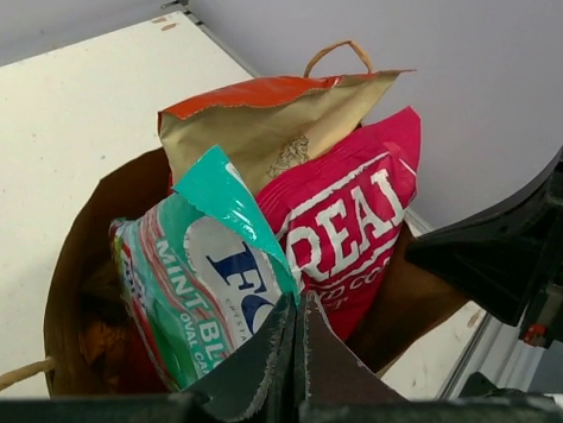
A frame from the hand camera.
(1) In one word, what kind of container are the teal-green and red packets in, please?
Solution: Bag
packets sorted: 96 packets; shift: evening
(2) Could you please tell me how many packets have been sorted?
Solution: 96 packets
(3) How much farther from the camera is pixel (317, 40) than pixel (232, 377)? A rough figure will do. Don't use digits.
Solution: Six hundred thirty-eight millimetres
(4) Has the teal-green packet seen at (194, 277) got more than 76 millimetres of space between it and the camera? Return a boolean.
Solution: True
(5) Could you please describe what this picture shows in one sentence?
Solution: A brown paper bag holding a teal-green packet, a red packet and another orange-topped paper item sits on a white surface, with dark gripper parts in the foreground.
